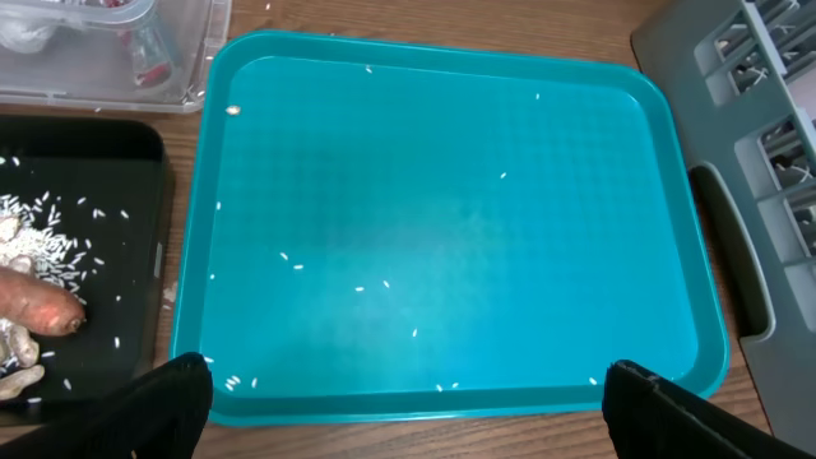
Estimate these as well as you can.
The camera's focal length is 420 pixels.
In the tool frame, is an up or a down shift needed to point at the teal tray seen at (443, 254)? The gripper should go down.
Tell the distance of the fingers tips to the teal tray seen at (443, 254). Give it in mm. My estimate: 231 mm.
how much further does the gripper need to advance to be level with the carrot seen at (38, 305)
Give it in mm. 128 mm ahead.
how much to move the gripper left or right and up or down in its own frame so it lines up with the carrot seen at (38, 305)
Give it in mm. The gripper should go 220 mm left and 75 mm down.
